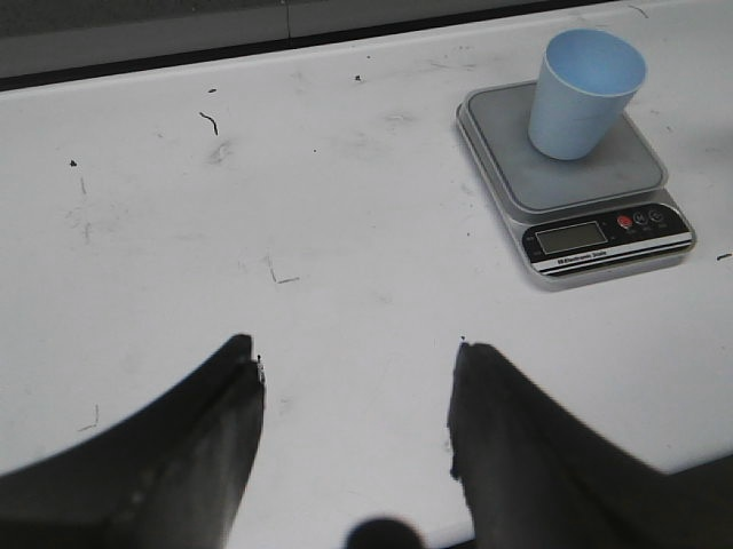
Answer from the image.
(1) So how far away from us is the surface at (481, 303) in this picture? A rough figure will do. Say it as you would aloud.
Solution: four hundred forty millimetres
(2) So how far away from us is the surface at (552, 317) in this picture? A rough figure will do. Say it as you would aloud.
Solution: four hundred thirty-six millimetres
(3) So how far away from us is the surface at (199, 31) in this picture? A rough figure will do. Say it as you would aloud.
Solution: five hundred sixty-six millimetres
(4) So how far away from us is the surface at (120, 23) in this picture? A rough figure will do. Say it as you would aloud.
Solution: five hundred thirty-four millimetres
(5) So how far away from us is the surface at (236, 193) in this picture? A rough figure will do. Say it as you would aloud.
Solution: four hundred ninety-two millimetres
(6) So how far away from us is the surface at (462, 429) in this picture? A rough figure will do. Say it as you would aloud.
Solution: one hundred fourteen millimetres
